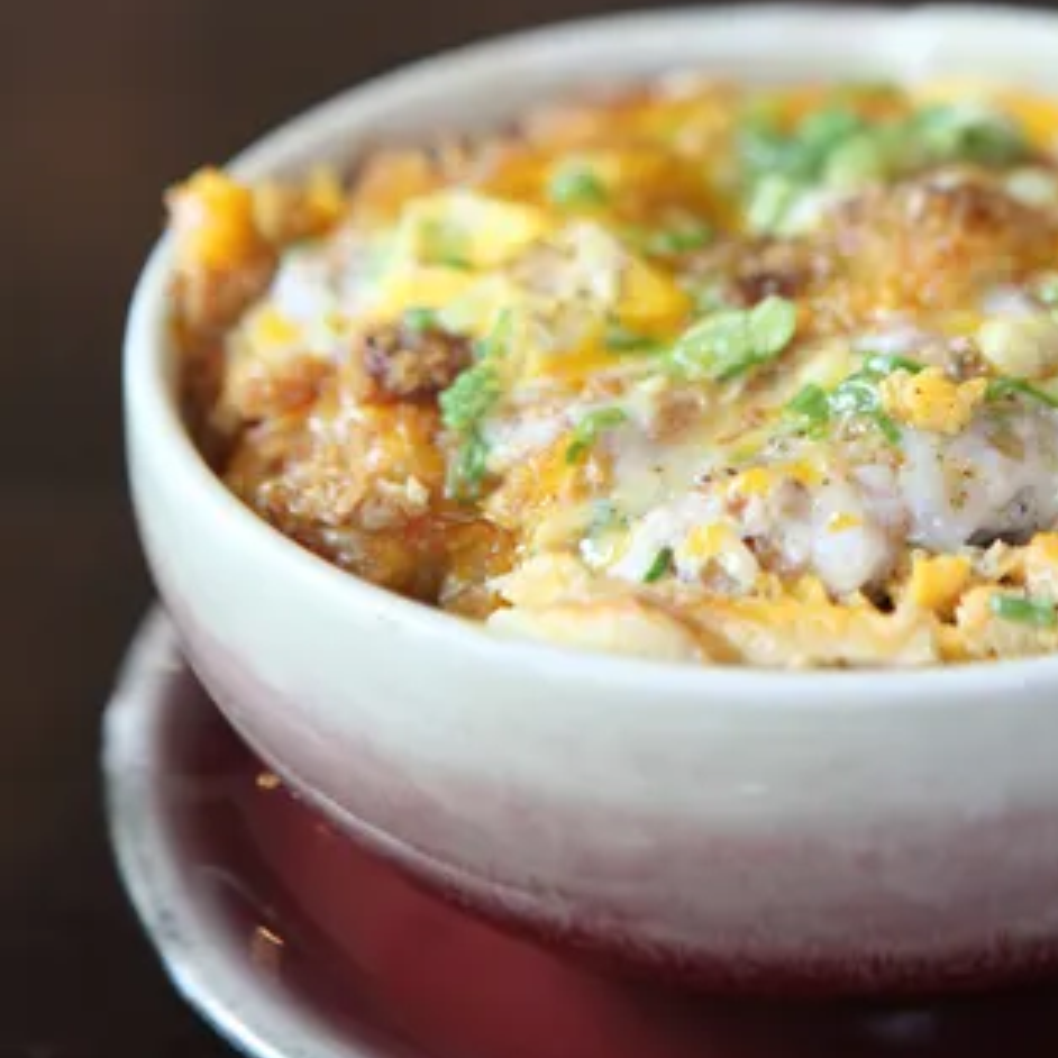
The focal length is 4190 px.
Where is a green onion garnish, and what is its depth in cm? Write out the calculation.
Location: (732, 341)
Edges: (672, 365), (793, 318)
Span in the image = √((793 - 672)² + (365 - 318)²) = 130 px
Real span ≈ 1.4 cm
Depth = focal length · real span / span in the image = 4190 · 1.4 / 130 = 45.1 cm
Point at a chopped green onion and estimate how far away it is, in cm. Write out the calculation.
Location: (476, 409)
Edges: (456, 496), (503, 315)
Span in the image = √((503 - 456)² + (496 - 315)²) = 187 px
Real span ≈ 2.0 cm
Depth = focal length · real span / span in the image = 4190 · 2.0 / 187 = 44.8 cm
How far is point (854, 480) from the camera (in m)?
0.409
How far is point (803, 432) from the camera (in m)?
0.418
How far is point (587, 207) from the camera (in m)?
0.475
